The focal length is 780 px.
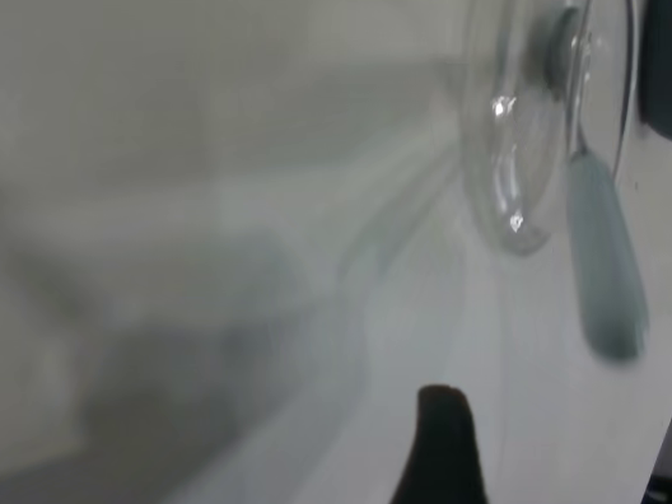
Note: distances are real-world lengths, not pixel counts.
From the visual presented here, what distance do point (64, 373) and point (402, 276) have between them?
9.3cm

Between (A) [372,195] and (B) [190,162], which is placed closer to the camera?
(B) [190,162]

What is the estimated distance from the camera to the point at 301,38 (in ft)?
0.425

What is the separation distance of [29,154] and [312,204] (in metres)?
0.059

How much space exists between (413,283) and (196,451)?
0.247 ft

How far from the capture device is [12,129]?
0.084 meters

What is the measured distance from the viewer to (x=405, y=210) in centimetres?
17.1

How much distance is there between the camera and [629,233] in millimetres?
417

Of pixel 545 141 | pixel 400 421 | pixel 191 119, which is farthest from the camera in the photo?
pixel 545 141

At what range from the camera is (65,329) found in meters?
0.093

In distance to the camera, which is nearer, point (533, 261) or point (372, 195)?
point (372, 195)

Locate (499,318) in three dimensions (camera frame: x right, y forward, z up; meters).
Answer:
(0.050, 0.239, -0.021)

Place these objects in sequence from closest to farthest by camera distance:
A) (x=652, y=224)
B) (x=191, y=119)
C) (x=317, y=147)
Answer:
(x=191, y=119), (x=317, y=147), (x=652, y=224)

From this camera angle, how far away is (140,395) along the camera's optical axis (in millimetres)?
106

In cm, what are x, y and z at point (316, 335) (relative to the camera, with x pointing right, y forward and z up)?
(-0.4, 14.3, -1.5)

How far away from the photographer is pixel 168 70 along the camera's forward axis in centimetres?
10.3

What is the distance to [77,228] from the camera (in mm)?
93

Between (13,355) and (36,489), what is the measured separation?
0.018 metres

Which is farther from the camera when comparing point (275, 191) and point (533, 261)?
point (533, 261)

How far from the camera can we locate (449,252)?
196 millimetres

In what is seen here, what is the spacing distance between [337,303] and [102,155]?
6.5 centimetres

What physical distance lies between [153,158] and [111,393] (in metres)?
0.031

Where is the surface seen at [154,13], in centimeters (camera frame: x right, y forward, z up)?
(-2.3, 10.1, 3.0)
